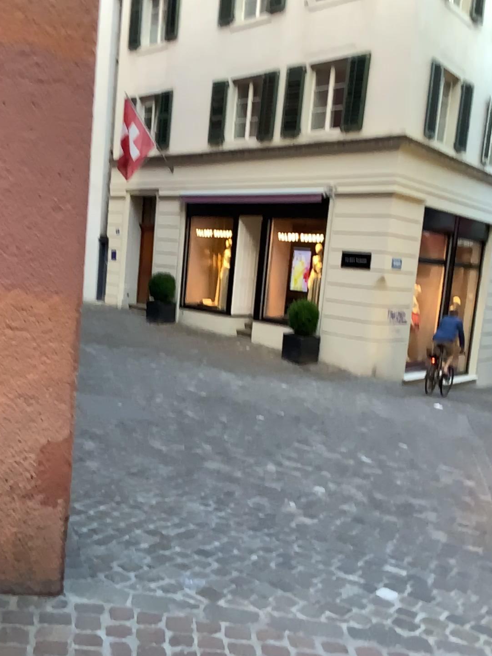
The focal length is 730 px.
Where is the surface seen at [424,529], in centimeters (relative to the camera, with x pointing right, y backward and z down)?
(98, -399, 111)

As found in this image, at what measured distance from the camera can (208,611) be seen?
8.38ft

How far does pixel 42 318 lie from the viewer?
2.42m

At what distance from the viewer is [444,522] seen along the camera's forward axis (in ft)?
13.8

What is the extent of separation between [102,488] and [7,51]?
2411mm

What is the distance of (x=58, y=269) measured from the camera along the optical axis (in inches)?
95.3

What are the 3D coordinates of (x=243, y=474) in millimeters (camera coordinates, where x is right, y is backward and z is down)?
(-19, -4729, 960)

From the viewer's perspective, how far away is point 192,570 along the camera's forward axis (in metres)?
2.91

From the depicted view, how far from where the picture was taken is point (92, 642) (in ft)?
7.33

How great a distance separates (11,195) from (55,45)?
0.50 metres

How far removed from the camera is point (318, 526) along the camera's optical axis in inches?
148

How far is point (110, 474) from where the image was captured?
4.28 meters

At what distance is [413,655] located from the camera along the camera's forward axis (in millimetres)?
2447

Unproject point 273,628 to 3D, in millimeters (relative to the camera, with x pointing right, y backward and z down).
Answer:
(96, -2498, 1041)
